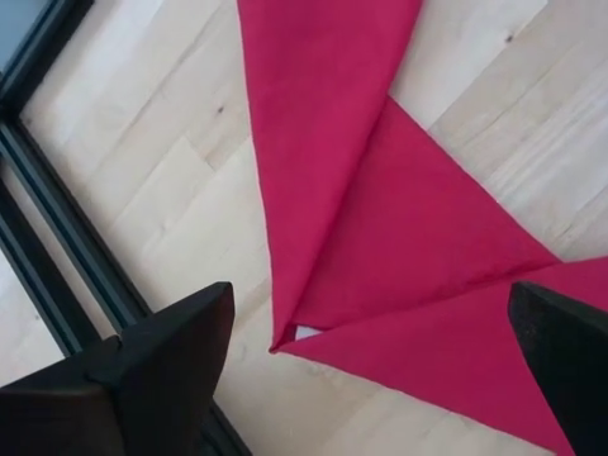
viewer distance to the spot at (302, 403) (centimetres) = 27.2
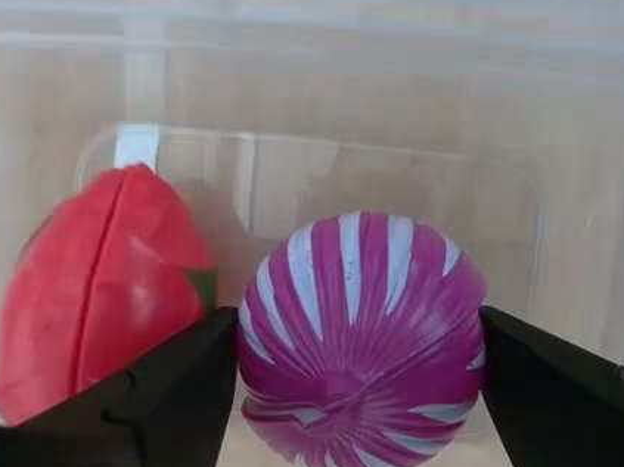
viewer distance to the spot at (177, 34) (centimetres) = 13.3
